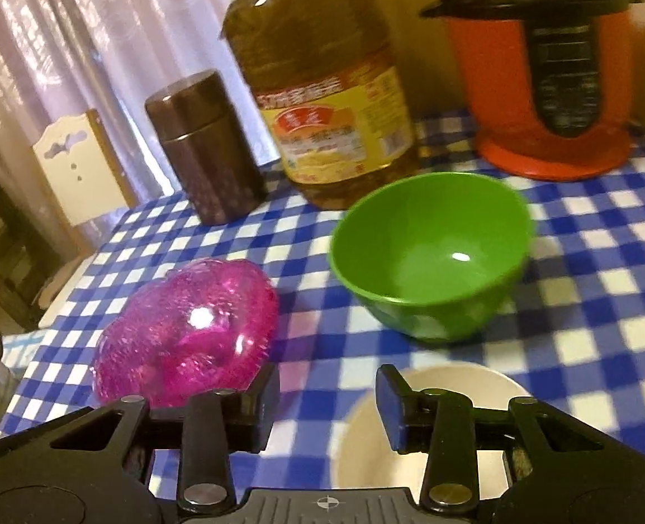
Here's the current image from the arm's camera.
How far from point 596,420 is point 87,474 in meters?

around 0.27 m

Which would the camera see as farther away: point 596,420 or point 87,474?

point 596,420

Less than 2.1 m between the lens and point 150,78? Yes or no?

yes

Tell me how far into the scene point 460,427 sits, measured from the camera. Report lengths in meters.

around 0.08 m

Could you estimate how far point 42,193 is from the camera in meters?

around 1.74 m

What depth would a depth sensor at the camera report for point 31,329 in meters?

around 1.73 m

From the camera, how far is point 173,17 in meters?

around 1.23 m

